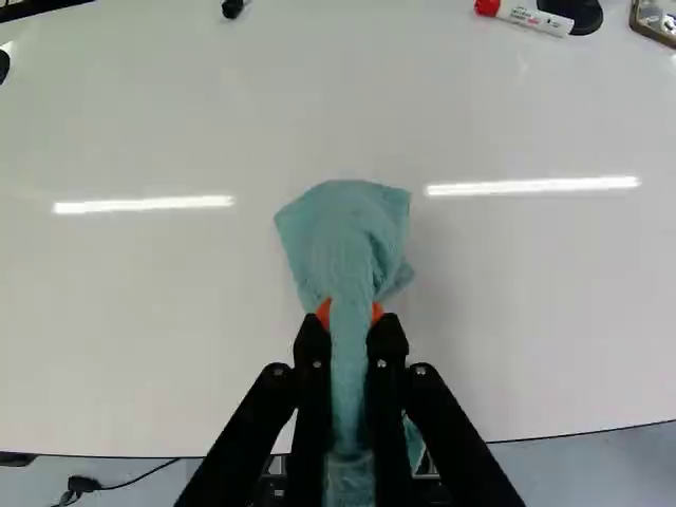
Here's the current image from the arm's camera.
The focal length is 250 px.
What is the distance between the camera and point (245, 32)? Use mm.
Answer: 318 millimeters
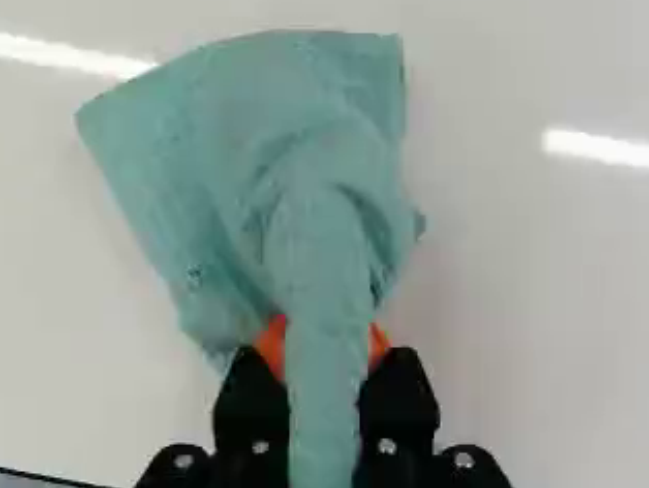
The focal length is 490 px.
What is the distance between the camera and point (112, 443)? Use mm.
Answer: 197 millimeters
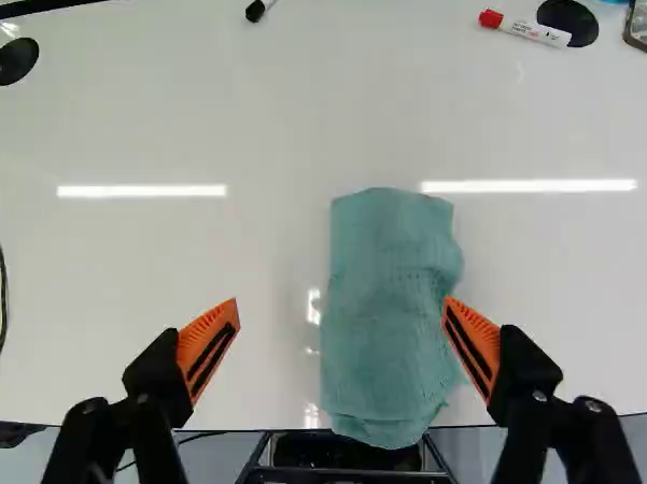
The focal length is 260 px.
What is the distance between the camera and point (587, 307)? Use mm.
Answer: 260 millimeters
